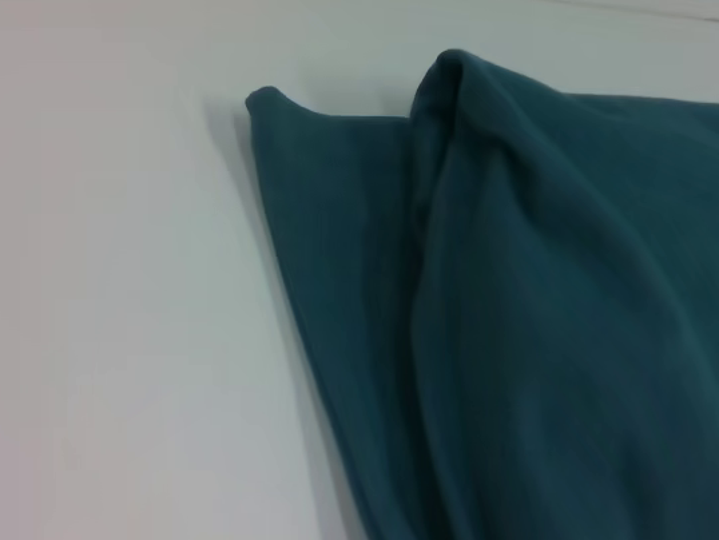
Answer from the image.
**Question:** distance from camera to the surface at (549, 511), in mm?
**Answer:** approx. 206 millimeters

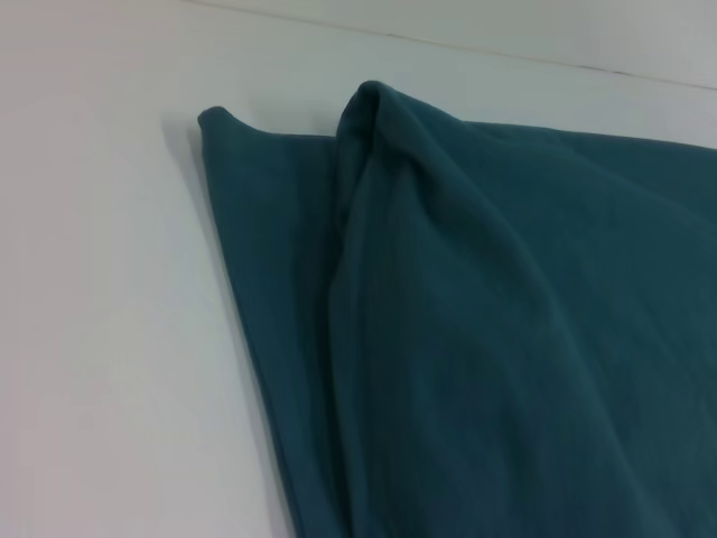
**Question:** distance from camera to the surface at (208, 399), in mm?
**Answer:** approx. 211 millimeters

